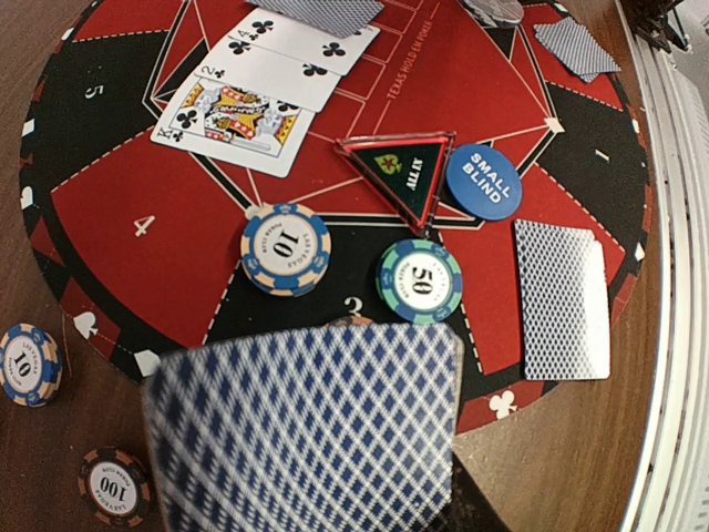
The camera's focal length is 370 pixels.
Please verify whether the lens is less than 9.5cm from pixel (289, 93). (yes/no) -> No.
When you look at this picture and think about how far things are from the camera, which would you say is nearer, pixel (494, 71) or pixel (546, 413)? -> pixel (546, 413)
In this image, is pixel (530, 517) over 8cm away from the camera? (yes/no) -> Yes.
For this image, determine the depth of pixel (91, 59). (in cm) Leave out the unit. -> 18.3
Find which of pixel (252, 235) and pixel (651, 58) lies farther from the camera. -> pixel (651, 58)
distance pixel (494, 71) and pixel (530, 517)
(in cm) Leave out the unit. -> 28.5
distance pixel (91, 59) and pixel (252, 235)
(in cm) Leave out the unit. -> 19.8
